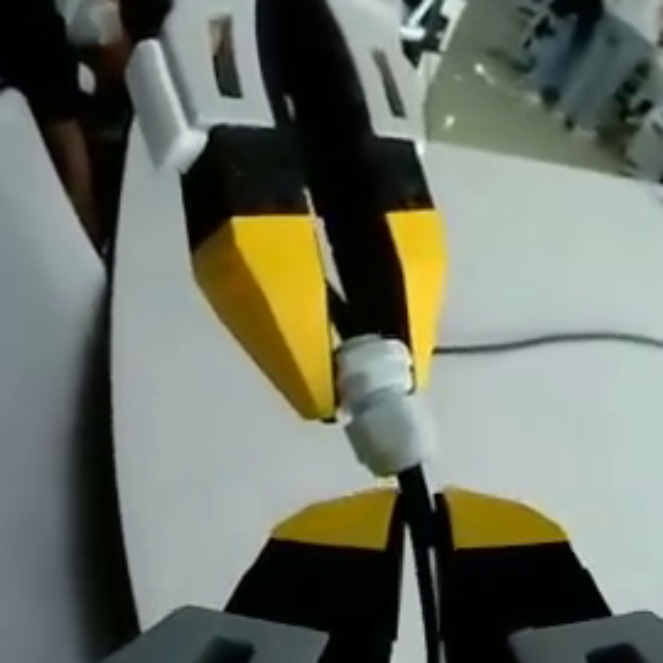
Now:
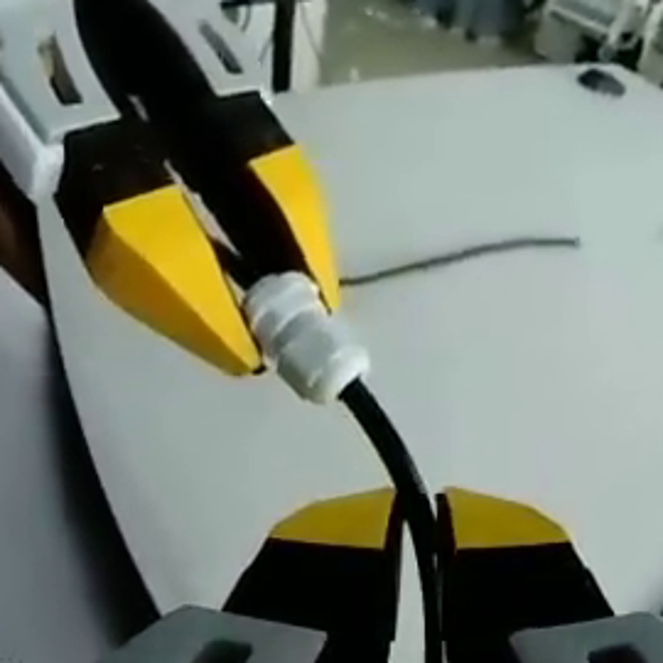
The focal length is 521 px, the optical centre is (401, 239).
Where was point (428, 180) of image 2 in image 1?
[503, 264]
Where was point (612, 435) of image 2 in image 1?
[602, 555]
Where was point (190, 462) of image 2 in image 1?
[208, 464]
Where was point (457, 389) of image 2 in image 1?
[477, 472]
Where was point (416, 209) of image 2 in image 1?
[484, 289]
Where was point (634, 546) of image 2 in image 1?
hidden
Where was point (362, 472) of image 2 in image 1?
hidden
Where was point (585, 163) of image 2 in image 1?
[651, 287]
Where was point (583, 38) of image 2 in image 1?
out of view
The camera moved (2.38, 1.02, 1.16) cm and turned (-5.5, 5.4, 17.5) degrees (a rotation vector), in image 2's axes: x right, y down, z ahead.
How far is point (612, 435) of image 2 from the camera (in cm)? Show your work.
Same point in image 1: (602, 555)
Lens distortion: too large to triangulate
Depth by eye ≈ 33.0 cm
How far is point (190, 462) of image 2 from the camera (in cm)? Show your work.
Same point in image 1: (208, 464)
Lens distortion: too large to triangulate
Depth by eye ≈ 26.6 cm
